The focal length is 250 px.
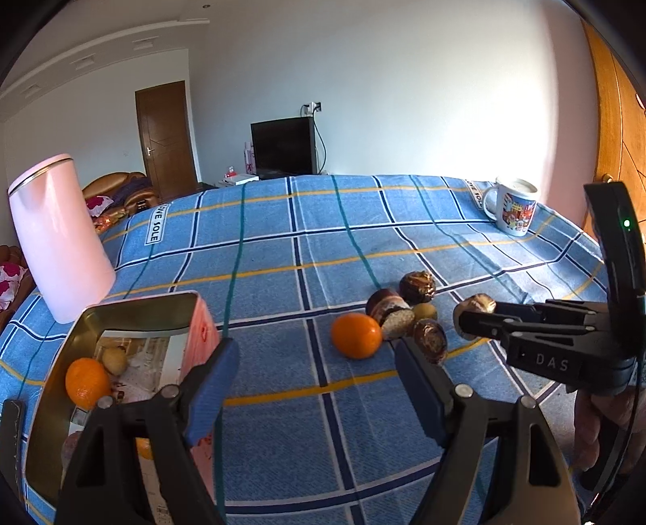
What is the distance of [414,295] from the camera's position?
22.5 centimetres

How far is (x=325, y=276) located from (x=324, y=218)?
0.131m

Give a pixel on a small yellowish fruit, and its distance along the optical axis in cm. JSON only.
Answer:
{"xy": [115, 360], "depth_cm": 15.2}

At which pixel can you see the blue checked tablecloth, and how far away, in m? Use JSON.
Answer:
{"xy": [283, 250], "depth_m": 0.325}

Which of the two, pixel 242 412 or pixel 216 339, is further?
pixel 216 339

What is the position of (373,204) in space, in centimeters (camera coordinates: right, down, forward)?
(9.6, -11.9, 39.2)

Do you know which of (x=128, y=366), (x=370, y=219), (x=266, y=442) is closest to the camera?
(x=266, y=442)

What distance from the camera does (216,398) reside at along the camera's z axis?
81mm

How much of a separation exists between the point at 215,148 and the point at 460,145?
3139 mm

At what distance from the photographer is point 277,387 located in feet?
0.540

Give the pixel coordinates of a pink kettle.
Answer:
(61, 238)

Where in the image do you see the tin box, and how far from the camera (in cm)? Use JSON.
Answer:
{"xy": [194, 323], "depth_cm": 15.5}

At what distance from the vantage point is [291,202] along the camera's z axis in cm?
38.1

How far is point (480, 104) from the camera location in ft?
2.451

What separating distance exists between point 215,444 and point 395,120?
148.6cm

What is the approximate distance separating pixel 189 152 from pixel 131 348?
4482 millimetres

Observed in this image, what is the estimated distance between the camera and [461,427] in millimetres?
53

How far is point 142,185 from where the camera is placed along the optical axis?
2.564 m

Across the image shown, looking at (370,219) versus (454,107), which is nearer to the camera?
(370,219)

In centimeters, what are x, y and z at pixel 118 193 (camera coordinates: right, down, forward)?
(-262.8, -110.2, 237.4)

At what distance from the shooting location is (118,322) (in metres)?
0.192
